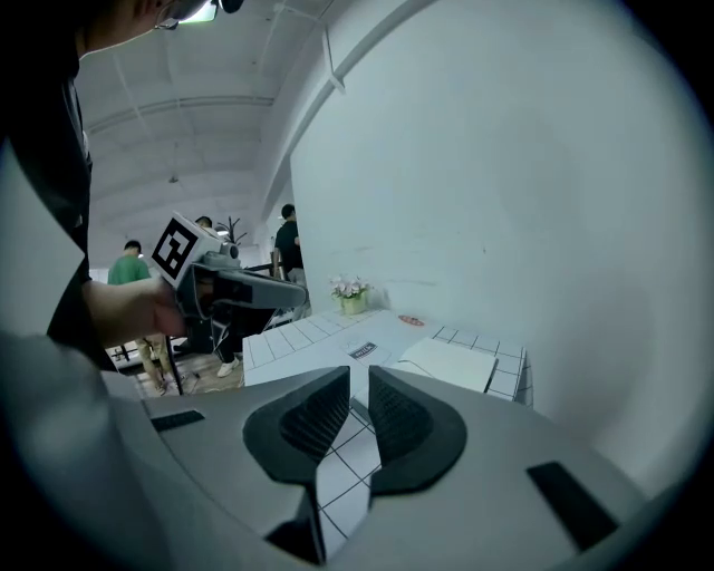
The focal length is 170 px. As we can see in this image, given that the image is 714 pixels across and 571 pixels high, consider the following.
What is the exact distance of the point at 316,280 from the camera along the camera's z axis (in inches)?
57.70

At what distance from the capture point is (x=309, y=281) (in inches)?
63.91

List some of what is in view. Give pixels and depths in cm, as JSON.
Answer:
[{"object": "book", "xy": [452, 363], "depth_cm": 35.7}]

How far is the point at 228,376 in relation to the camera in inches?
48.04

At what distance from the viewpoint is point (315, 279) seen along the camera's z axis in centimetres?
148.9

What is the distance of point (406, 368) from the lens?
375mm

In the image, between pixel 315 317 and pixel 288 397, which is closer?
pixel 288 397

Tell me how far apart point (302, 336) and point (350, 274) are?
0.486 metres

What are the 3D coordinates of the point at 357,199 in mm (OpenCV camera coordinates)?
(-13, -434, 801)

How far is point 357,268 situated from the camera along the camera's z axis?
3.043 feet

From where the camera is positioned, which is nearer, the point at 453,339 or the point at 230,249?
the point at 230,249

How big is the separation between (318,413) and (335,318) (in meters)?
0.695

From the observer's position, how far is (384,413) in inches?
3.27

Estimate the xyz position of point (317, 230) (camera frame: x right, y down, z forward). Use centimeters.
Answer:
(-33.1, -41.9, 125.0)

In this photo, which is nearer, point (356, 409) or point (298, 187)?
point (356, 409)

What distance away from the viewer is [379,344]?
0.510 metres

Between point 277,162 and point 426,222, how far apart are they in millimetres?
2081

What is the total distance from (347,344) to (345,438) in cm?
31.8
